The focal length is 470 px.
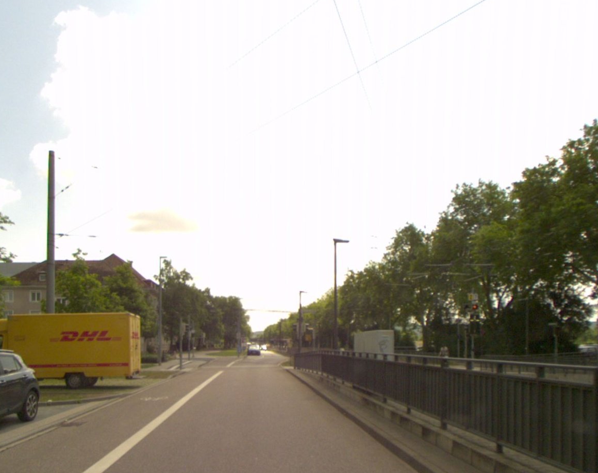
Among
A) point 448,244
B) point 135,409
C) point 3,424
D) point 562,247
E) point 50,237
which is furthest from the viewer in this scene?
point 448,244

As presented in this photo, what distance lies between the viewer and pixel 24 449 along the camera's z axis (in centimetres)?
707

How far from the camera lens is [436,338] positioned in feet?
223

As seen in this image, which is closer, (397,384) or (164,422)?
(397,384)

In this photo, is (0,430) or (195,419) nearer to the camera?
(0,430)

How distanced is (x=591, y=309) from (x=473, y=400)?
144 feet

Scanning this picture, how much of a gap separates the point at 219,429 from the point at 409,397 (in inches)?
146

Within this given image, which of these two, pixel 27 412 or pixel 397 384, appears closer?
pixel 397 384

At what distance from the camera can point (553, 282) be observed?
38811mm

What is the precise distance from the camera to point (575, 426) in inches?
145

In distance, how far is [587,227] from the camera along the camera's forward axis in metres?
31.3

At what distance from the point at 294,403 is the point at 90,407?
567 cm

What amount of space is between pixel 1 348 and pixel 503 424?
1676 centimetres

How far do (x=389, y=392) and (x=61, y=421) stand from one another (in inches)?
284

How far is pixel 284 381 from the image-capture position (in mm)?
19652

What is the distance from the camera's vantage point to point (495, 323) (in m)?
51.7

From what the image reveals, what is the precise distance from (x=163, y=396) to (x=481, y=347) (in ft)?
159

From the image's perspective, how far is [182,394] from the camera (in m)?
15.1

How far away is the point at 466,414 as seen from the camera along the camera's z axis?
546 cm

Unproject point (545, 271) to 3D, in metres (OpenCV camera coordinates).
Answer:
(18.67, 3.08, 38.81)

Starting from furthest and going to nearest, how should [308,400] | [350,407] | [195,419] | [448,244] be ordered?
[448,244] > [308,400] > [350,407] > [195,419]

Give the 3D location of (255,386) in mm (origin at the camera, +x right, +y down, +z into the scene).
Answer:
(-1734, 5976, 18077)

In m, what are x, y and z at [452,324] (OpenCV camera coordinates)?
(19.68, 11.66, 62.39)
